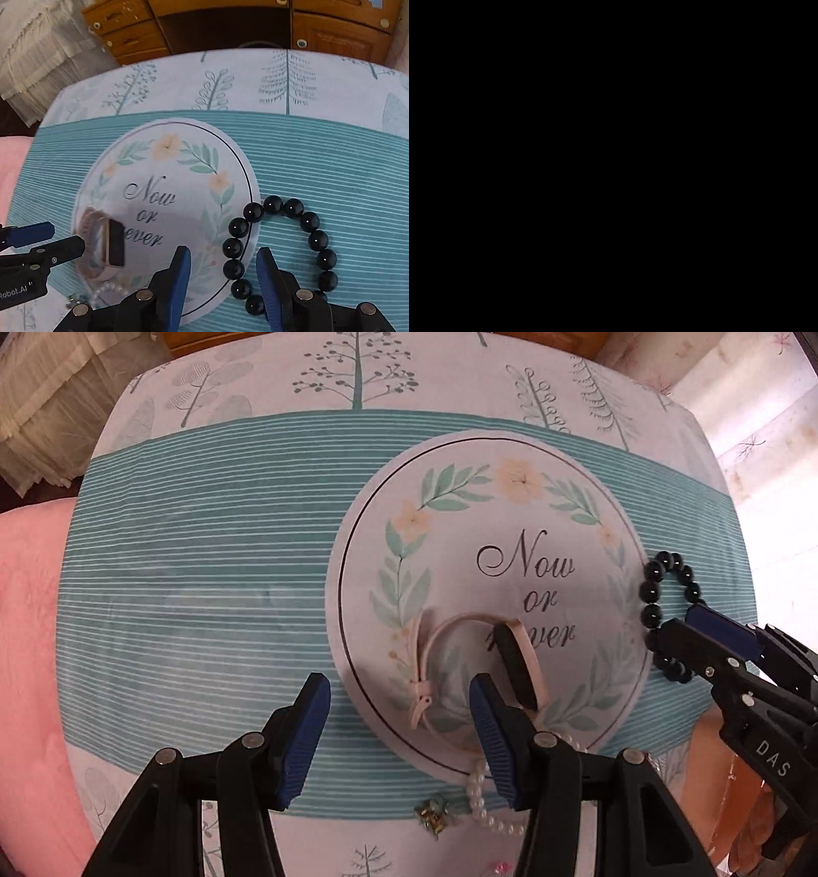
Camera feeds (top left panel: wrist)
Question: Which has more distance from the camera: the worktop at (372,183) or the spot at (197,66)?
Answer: Probably the spot at (197,66).

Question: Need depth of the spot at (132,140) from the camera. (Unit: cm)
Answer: That's 23.8 centimeters.

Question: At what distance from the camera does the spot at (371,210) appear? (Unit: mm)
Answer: It's about 135 millimeters away.

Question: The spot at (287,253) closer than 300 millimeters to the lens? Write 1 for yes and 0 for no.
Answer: 1

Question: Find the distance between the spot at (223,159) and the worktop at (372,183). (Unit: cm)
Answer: approx 13.4 centimeters

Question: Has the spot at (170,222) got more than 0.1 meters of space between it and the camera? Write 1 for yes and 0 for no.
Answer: 1

